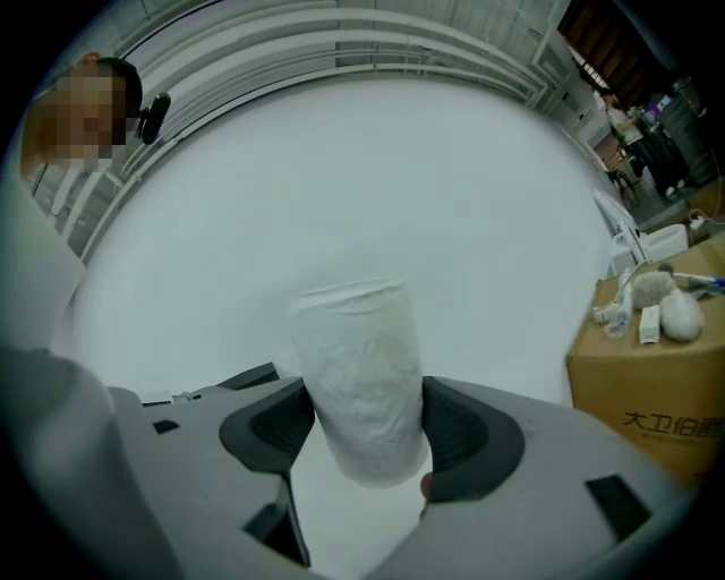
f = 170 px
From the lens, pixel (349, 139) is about 49.1cm away.
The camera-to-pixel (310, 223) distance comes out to 39.7cm.
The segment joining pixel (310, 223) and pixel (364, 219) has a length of 13.2cm.
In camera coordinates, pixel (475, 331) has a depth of 35.5cm.
